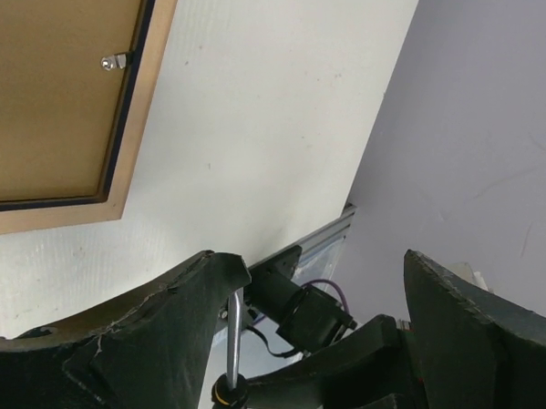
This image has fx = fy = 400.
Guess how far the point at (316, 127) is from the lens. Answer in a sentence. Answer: The depth is 0.508 m.
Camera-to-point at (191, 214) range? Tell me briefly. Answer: Estimated at 0.392 m.
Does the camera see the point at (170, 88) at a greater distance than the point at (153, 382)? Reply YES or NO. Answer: YES.
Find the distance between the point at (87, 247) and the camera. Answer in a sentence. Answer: That's 0.310 m.
